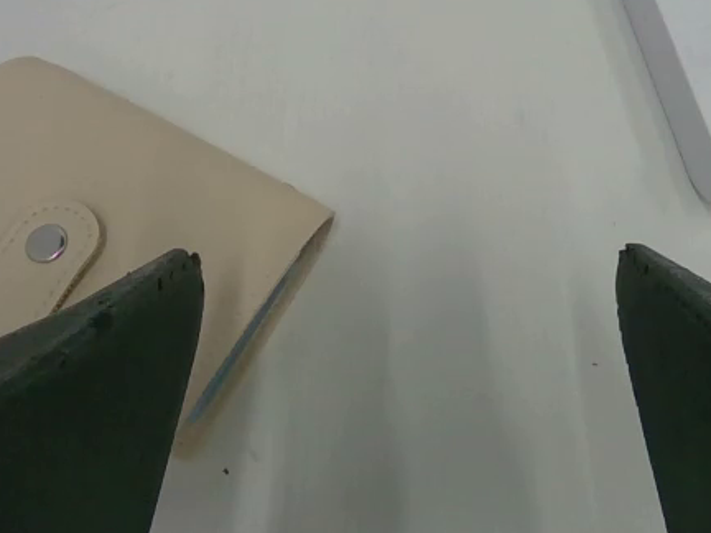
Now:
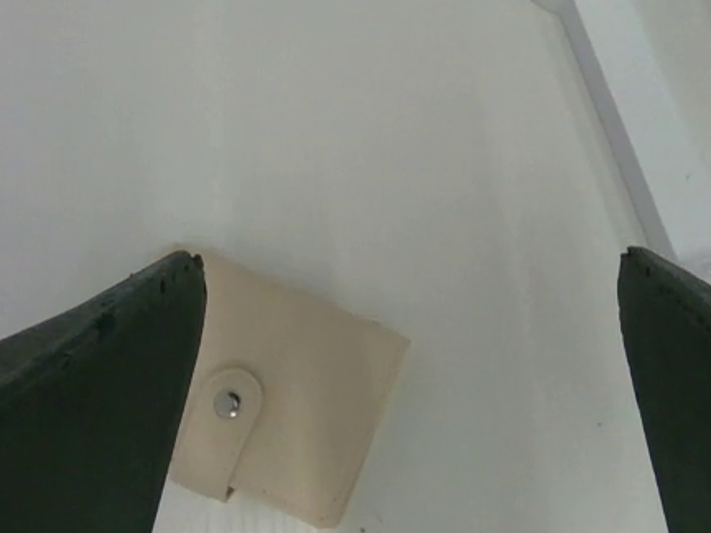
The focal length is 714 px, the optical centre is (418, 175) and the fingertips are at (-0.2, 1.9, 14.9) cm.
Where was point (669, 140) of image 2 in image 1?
[710, 15]
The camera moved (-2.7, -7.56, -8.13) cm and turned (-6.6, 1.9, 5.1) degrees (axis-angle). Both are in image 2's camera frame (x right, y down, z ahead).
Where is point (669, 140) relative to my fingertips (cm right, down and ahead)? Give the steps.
In image 1: (710, 15)
Lens distortion: small
Corrected for the turn = (710, 15) rotated by (6.6, -1.9, -5.1) degrees = (673, -97)
Parallax in y = -97 − 140 = -237 px
Pixels from centre = -97 − 175 = -272 px
Depth = (focal length × move down − pixels from centre × move ahead) / parallax = (714 × (-7.56) − (-272) × (-8.13)) / (-237) = (-5397.84 − 2211.36) / (-237) = -7609.2 / (-237) = 32.1 cm
Right of the camera = (x − centre x) × depth / focal length = (669 − 418) × 32.1 / 714 = 11.3 cm
Down from the camera = (y − centre y) × depth / focal length = (140 − 175) × 32.1 / 714 = -1.6 cm
From the fingertips = (right, down, depth) − fingertips = (11.3, -1.6, 32.1) − (-0.2, 1.9, 14.9) = (11.5, -3.5, 17.2) cm
Between the fingers? no
